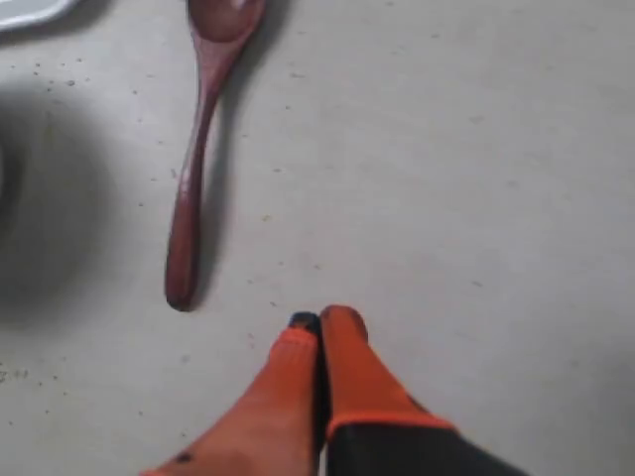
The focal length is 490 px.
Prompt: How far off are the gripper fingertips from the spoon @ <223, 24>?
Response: 0.175 metres.

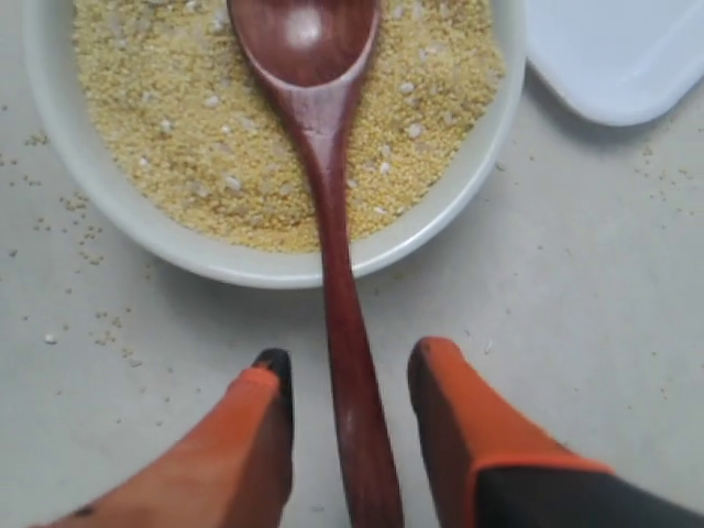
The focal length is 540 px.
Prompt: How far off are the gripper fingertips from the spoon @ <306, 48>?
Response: 0.094 metres.

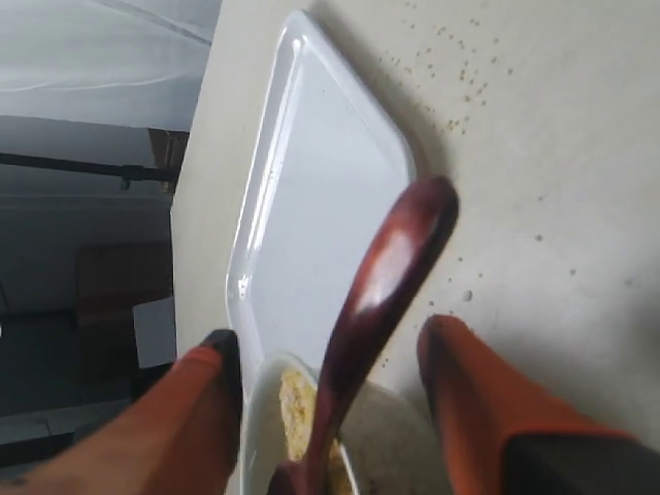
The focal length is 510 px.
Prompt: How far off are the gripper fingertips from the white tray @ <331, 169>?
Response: 0.164 metres.

